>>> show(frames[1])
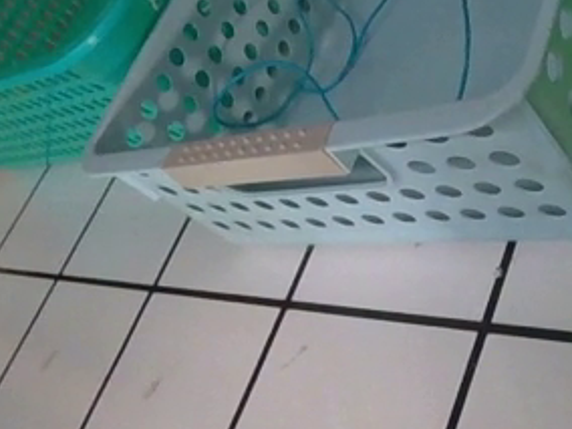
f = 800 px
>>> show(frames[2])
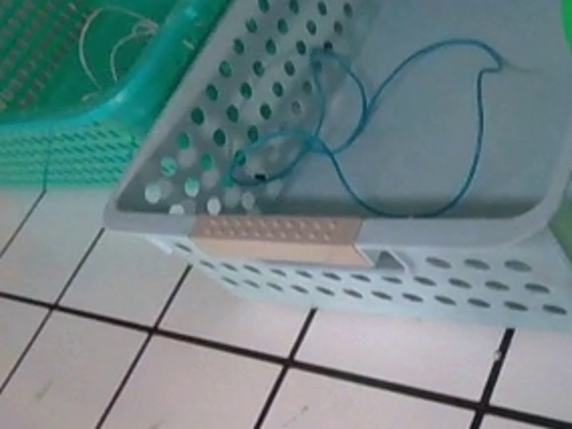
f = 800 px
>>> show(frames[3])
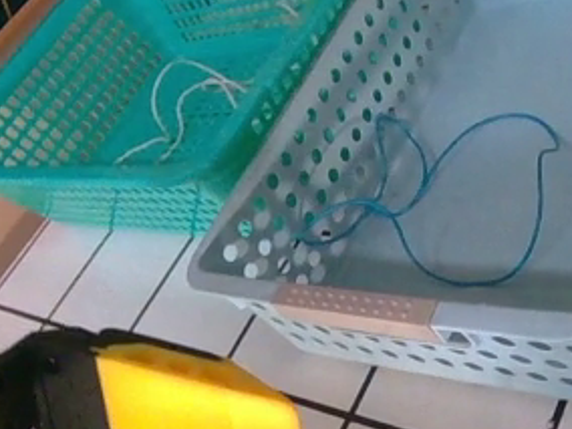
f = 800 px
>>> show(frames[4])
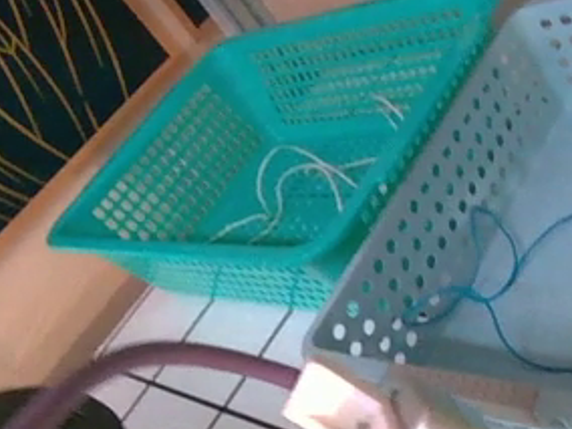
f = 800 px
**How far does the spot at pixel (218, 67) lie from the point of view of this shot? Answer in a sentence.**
The camera's distance to the spot at pixel (218, 67) comes out to 765 mm.

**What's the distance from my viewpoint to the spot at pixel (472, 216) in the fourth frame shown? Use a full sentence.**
The spot at pixel (472, 216) in the fourth frame shown sits 485 mm from the camera.

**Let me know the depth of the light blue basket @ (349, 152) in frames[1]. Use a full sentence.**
The light blue basket @ (349, 152) in frames[1] appears at a camera distance of 231 mm.

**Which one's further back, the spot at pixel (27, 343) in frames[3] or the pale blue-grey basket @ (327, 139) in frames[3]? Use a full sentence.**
Ranking the spot at pixel (27, 343) in frames[3] and the pale blue-grey basket @ (327, 139) in frames[3] by depth, the farther comes out as the pale blue-grey basket @ (327, 139) in frames[3].

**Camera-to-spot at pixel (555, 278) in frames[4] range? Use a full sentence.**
As far as I can tell, the spot at pixel (555, 278) in frames[4] is 440 mm from the camera.

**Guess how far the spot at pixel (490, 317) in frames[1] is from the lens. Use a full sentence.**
In camera coordinates, the spot at pixel (490, 317) in frames[1] has a depth of 263 mm.

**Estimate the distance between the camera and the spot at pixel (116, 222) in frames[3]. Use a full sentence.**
The distance between the lens and the spot at pixel (116, 222) in frames[3] is 585 mm.

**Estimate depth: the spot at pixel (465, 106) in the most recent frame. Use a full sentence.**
The z-distance from the camera to the spot at pixel (465, 106) in the most recent frame is 486 mm.

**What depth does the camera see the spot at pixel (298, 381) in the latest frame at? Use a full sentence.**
As far as I can tell, the spot at pixel (298, 381) in the latest frame is 239 mm from the camera.

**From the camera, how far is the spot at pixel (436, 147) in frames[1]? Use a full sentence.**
The range from the camera to the spot at pixel (436, 147) in frames[1] is 226 mm.

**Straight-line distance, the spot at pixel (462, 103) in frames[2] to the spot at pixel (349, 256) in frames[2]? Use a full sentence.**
The spot at pixel (462, 103) in frames[2] and the spot at pixel (349, 256) in frames[2] sit about 157 mm from each other.

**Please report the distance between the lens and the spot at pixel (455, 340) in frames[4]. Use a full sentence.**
The spot at pixel (455, 340) in frames[4] has a depth from the camera of 452 mm.

